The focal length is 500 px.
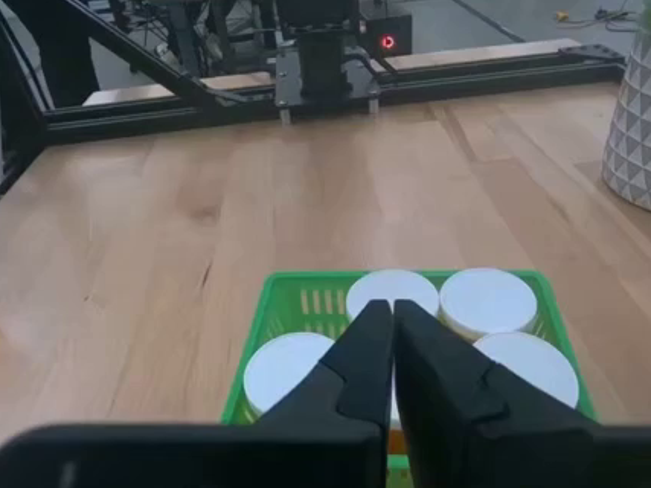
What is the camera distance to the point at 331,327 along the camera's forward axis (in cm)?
28.7

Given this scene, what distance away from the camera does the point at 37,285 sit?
1.272ft

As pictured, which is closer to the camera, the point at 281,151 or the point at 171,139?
the point at 281,151

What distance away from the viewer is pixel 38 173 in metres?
0.55

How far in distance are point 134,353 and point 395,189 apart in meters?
0.26

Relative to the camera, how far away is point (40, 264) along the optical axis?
410 millimetres

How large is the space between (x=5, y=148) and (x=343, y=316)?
481 millimetres

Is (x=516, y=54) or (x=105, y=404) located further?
(x=516, y=54)

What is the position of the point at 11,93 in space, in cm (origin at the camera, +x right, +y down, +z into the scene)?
(-34.8, -16.7, 56.1)

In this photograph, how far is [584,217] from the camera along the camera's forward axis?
38.6 cm

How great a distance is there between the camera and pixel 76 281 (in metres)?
0.39

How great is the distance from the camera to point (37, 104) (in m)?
0.58

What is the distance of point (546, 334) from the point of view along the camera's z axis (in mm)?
233

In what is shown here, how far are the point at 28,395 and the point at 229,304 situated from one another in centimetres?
13.0

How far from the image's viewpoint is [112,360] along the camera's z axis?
316 millimetres

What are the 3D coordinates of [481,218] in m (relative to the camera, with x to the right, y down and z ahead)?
(0.127, -0.020, 0.398)

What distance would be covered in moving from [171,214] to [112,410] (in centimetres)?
20.7

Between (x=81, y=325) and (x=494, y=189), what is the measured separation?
34.5cm

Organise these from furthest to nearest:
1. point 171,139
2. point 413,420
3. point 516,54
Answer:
1. point 516,54
2. point 171,139
3. point 413,420

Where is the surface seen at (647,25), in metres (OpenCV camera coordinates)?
(0.229, -0.156, 0.341)

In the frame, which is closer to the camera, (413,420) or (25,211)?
(413,420)

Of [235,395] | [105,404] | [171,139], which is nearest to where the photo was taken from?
[235,395]

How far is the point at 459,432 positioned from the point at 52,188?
0.55 m
